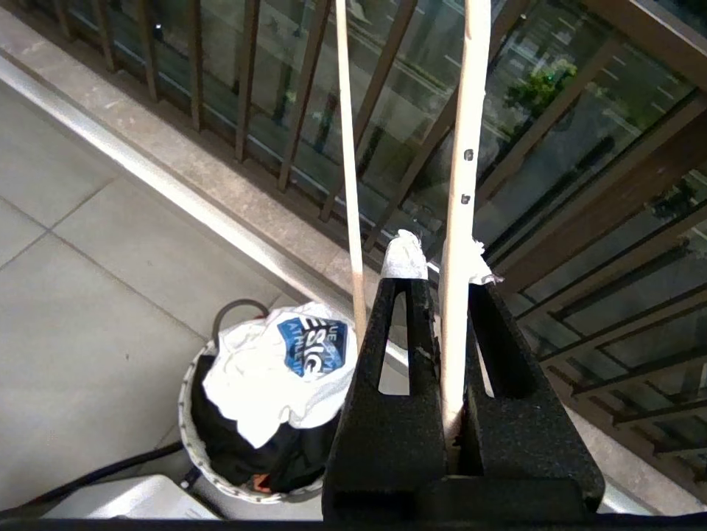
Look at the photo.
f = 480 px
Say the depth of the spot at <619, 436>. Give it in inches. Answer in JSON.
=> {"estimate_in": 45.7}
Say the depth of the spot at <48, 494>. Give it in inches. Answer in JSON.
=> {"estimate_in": 43.7}
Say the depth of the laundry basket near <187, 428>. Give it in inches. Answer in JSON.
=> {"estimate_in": 37.3}
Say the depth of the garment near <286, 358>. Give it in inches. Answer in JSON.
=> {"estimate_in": 35.5}
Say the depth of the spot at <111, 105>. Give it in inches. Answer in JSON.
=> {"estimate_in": 49.2}
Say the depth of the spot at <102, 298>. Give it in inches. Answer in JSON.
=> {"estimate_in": 52.4}
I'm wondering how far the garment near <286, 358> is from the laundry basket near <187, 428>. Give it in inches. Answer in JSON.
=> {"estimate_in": 9.7}
